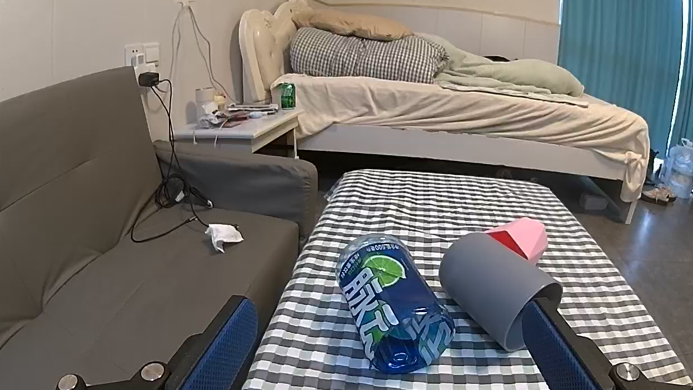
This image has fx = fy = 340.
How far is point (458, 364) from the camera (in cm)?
25.0
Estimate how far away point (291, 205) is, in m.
0.885
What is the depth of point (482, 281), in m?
0.267
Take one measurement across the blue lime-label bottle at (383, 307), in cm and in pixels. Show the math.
Physical size ~ 6.0 cm
Edges: (355, 326), (424, 281)
Apparent size = sqrt((424 - 355)**2 + (326 - 281)**2) = 82 px
